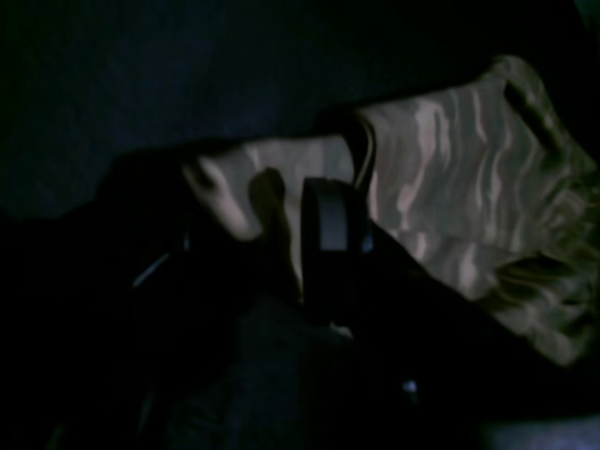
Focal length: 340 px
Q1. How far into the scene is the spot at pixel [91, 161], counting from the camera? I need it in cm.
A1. 9.1 cm

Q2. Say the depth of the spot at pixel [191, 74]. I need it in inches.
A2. 4.5 in

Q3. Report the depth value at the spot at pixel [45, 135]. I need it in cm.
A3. 8.4 cm

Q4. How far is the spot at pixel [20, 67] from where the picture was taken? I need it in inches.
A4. 3.2 in

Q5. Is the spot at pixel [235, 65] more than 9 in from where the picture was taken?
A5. no

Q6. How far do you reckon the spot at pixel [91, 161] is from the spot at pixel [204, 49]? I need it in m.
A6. 0.057 m

